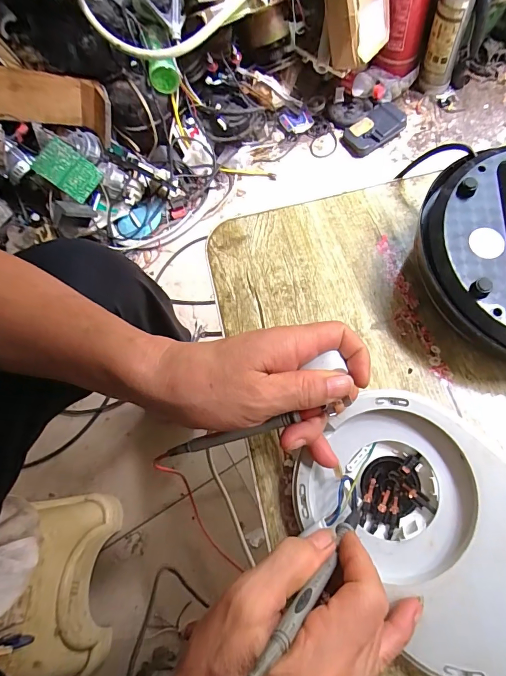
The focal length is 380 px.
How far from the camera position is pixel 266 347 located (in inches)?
9.22

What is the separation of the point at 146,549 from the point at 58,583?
0.168 m

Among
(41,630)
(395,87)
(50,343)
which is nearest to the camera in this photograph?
(50,343)

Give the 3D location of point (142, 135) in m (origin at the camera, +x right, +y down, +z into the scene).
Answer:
(-0.272, -0.522, 1.037)

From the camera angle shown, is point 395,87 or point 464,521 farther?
point 395,87

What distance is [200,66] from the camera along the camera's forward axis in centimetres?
101.8

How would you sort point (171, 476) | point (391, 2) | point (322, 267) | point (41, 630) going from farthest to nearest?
1. point (391, 2)
2. point (171, 476)
3. point (41, 630)
4. point (322, 267)

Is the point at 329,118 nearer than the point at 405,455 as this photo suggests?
No

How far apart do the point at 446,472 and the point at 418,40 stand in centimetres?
125.6

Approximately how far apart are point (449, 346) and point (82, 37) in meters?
1.003

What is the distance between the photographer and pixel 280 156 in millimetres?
1103

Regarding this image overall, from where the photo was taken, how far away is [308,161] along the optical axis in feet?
3.582

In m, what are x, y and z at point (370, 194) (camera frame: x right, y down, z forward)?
(0.139, -0.166, 0.421)

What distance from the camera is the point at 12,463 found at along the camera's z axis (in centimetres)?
48.0

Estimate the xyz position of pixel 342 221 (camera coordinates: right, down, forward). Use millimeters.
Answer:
(104, -131, 416)

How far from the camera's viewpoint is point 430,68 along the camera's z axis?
1.063m

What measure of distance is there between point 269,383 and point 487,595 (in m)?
0.201

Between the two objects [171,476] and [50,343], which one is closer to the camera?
[50,343]

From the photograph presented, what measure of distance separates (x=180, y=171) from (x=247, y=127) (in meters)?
0.217

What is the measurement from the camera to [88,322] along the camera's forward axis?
0.887 feet

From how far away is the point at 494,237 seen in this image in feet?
0.990

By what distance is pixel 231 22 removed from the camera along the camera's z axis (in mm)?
879

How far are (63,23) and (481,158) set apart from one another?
93.7cm
